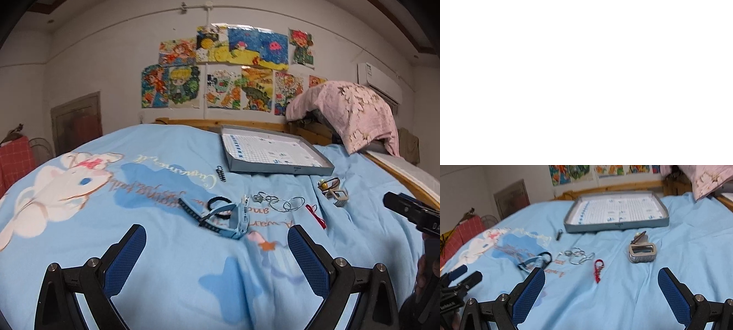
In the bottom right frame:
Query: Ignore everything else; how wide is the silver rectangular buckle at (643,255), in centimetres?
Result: around 4.3 cm
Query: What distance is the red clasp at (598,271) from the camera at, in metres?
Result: around 0.268 m
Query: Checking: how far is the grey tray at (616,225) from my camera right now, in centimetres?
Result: around 40.5 cm
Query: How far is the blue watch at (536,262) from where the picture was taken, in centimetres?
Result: around 30.7 cm
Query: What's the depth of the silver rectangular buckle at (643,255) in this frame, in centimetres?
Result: around 26.6 cm
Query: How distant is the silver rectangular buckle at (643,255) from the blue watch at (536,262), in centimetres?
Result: around 25.6 cm
